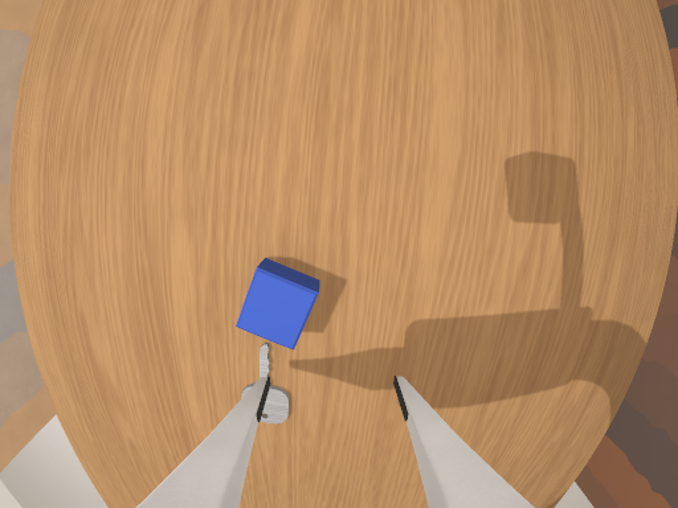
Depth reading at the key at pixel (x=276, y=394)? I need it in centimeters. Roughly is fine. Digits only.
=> 16
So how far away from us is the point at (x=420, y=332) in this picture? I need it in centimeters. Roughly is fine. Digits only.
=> 16
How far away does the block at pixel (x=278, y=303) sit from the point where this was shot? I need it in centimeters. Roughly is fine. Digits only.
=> 13
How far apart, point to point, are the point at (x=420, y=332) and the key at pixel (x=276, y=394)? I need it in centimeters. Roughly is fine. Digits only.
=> 9
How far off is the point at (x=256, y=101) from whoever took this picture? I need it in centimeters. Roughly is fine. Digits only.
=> 13
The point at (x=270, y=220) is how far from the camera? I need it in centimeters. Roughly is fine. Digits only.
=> 15
